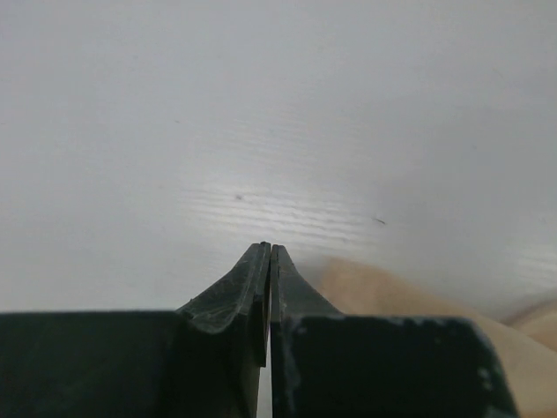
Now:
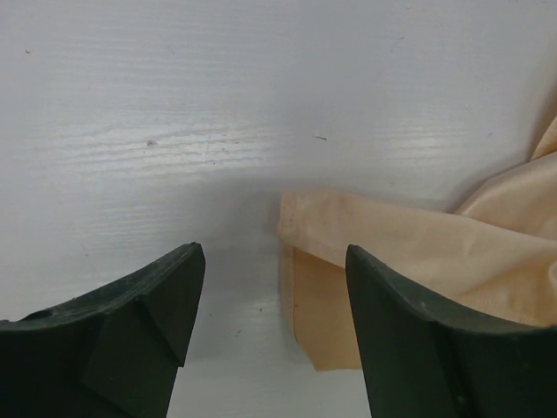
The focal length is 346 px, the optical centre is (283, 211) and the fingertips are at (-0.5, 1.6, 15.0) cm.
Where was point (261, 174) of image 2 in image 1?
[321, 241]
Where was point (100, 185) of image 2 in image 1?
[193, 221]
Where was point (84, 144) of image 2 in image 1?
[191, 189]
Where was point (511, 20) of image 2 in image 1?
out of view
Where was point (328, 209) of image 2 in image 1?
[369, 285]
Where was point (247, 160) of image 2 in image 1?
[311, 226]
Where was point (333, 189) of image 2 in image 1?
[380, 269]
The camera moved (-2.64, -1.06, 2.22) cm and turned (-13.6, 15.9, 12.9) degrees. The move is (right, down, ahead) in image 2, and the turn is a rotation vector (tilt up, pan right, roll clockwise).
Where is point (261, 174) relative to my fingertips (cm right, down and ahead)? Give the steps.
Same point in image 1: (321, 241)
Lens distortion: small
Without the rotation = (321, 241) rotated by (13.6, -15.9, -12.9) degrees = (221, 160)
Shift in x = 221 − 261 = -40 px
Pixels from centre = 221 − 283 = -62 px
Depth = (focal length × move right − pixels from centre × move ahead) / shift = (346 × (-2.64) − (-62) × 2.22) / (-40) = (-913.44 − (-137.64)) / (-40) = -775.8 / (-40) = 19.4 cm
Right of the camera = (x − centre x) × depth / focal length = (261 − 283) × 19.4 / 346 = -1.2 cm
Down from the camera = (y − centre y) × depth / focal length = (174 − 211) × 19.4 / 346 = -2.1 cm
Offset = (right, down, depth) − fingertips = (-1.2, -2.1, 19.4) − (-0.5, 1.6, 15.0) = (-0.7, -3.7, 4.4) cm
Is that point where the fingertips would close? no
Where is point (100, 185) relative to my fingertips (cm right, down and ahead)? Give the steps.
Same point in image 1: (193, 221)
Lens distortion: small
Without the rotation = (193, 221) rotated by (13.6, -15.9, -12.9) degrees = (73, 169)
Shift in x = 73 − 100 = -27 px
Pixels from centre = 73 − 283 = -210 px
Depth = (focal length × move right − pixels from centre × move ahead) / shift = (346 × (-2.64) − (-210) × 2.22) / (-27) = (-913.44 − (-466.2)) / (-27) = -447.24 / (-27) = 16.6 cm
Right of the camera = (x − centre x) × depth / focal length = (100 − 283) × 16.6 / 346 = -8.8 cm
Down from the camera = (y − centre y) × depth / focal length = (185 − 211) × 16.6 / 346 = -1.2 cm
Offset = (right, down, depth) − fingertips = (-8.8, -1.2, 16.6) − (-0.5, 1.6, 15.0) = (-8.3, -2.8, 1.6) cm
Is that point where the fingertips would close? no
